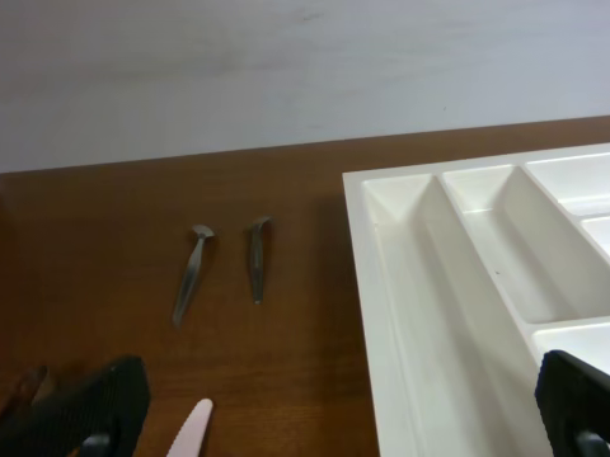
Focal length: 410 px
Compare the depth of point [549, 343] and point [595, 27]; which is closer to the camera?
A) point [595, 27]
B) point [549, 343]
B) point [549, 343]
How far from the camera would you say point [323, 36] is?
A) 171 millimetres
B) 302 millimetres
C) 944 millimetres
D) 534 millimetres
D) 534 millimetres
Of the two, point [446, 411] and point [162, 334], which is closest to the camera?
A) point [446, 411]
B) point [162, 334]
A) point [446, 411]
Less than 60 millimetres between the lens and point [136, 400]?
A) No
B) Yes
A) No
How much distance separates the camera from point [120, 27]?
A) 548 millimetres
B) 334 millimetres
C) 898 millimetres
A) 548 millimetres
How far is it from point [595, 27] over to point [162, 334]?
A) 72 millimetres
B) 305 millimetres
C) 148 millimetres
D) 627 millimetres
D) 627 millimetres
